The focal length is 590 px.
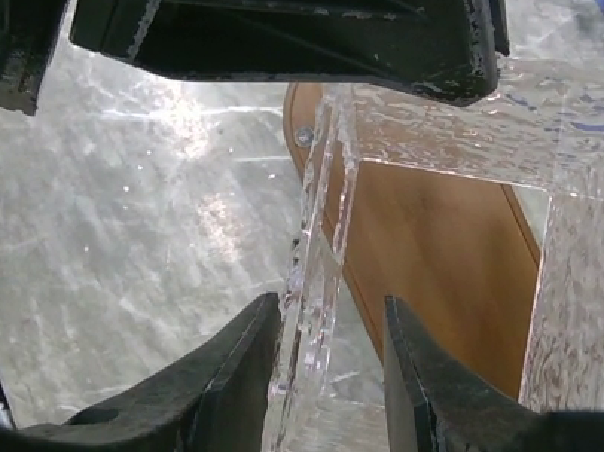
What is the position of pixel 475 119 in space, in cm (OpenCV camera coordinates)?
(5.1, -3.1, 16.8)

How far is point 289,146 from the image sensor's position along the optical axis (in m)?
0.321

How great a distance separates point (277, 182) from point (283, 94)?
52 mm

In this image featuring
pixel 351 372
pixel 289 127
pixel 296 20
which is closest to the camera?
pixel 351 372

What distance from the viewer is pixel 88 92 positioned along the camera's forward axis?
36.8 cm

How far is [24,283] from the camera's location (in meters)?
0.373

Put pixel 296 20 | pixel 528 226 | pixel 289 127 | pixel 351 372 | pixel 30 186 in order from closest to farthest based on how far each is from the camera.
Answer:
1. pixel 351 372
2. pixel 296 20
3. pixel 528 226
4. pixel 289 127
5. pixel 30 186

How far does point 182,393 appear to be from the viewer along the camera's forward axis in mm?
87

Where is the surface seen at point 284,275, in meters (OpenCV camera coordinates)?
(-0.010, 0.029, 0.347)

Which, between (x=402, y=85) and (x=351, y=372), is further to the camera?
(x=402, y=85)

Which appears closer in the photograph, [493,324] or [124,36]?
[124,36]

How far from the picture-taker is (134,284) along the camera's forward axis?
0.361 m

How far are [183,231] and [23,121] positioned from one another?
0.123 m

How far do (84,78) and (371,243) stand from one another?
0.204 meters

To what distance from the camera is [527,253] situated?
11.77 inches

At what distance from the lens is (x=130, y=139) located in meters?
0.363

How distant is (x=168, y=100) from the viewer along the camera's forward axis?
360 mm

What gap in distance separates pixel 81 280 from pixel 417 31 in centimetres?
30.8

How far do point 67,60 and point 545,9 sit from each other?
286 mm

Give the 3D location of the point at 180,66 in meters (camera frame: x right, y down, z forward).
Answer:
(-0.021, -0.028, 0.106)

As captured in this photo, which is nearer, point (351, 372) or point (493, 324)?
point (351, 372)

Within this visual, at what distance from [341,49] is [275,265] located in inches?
9.31

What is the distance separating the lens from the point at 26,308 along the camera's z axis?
0.373m
